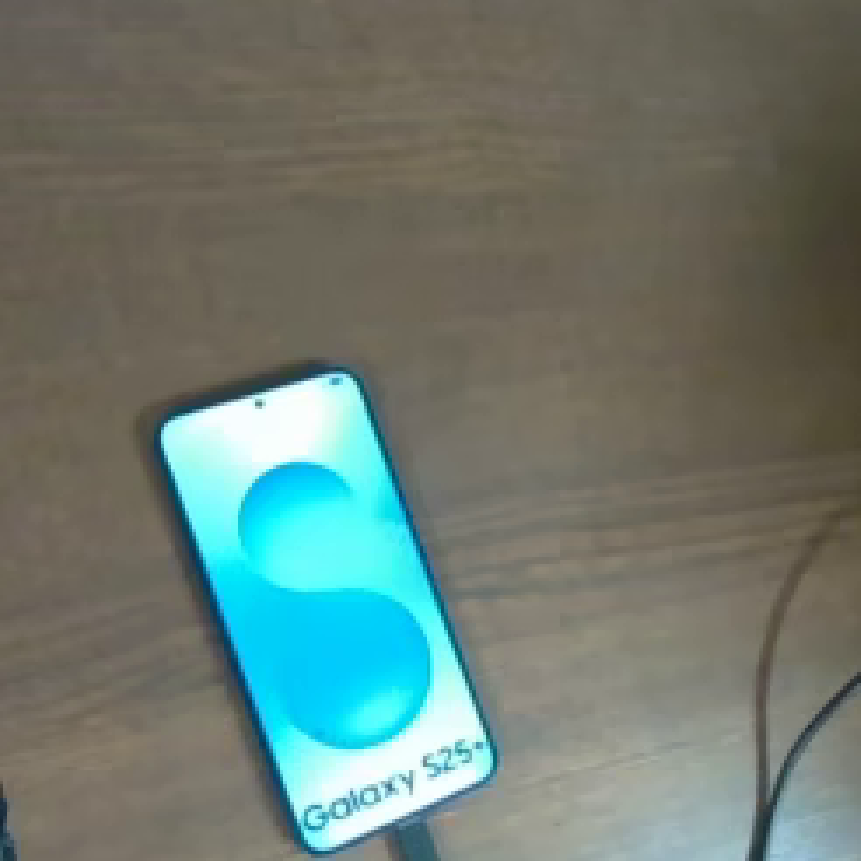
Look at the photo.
To protect a centred gripper from the phone, on which side should a bumper pad go, right or left? -> left
Is the phone closer to the image's right edge than to its left edge? -> no
